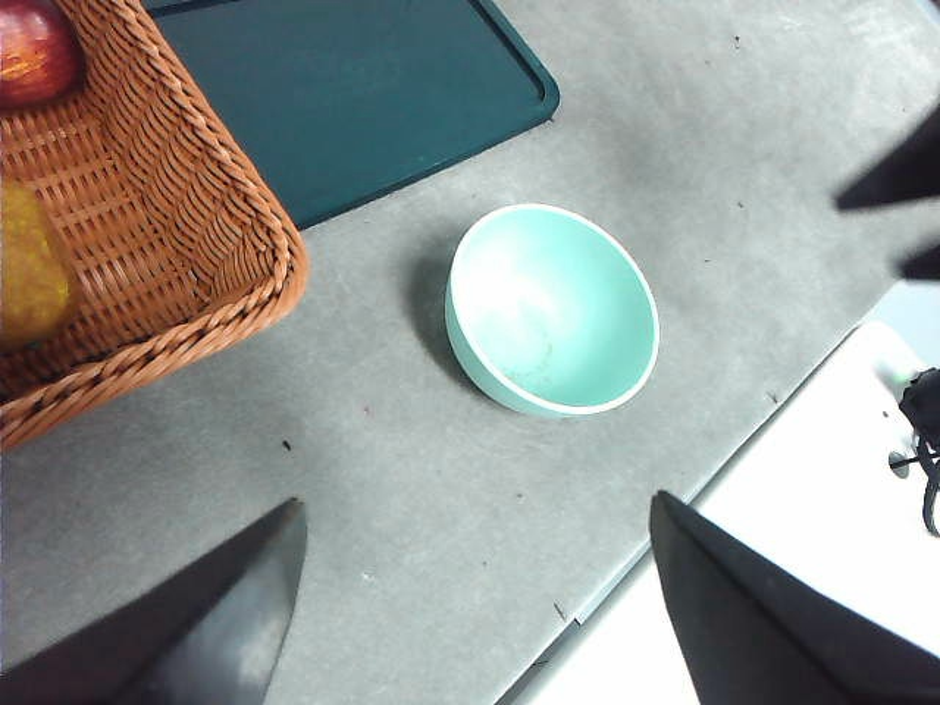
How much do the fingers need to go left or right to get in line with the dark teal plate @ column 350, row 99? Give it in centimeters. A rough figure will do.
left 8 centimeters
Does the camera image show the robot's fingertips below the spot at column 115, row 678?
nope
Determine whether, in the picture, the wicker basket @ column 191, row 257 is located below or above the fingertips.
above
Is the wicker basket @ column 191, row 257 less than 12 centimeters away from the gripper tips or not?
nope
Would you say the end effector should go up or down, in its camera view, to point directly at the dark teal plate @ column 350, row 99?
up
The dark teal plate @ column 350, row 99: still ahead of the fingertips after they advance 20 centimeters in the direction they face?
yep
